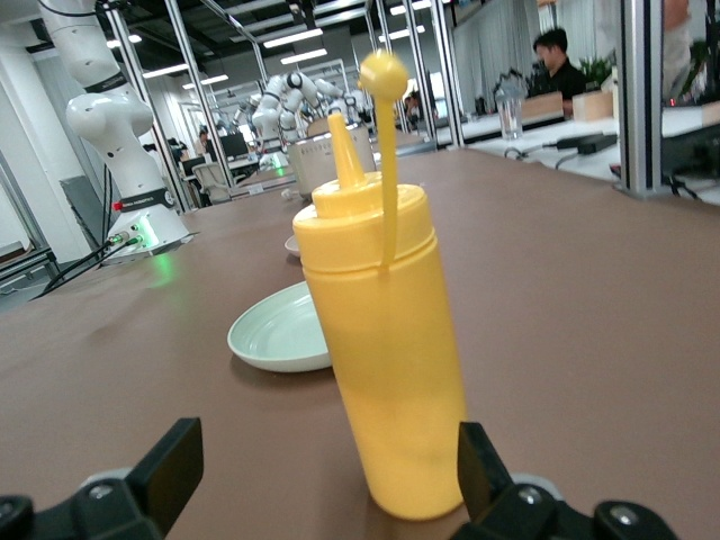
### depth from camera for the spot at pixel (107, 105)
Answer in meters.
I'd estimate 1.002 meters.

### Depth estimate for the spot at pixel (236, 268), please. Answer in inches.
About 30.7 inches.

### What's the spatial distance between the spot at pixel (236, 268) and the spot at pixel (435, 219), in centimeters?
~36.7 centimeters

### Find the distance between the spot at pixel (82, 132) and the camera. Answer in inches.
I'd say 38.8 inches.

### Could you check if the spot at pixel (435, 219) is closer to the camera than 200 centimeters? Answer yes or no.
yes

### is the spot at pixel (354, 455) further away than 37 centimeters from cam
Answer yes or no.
no

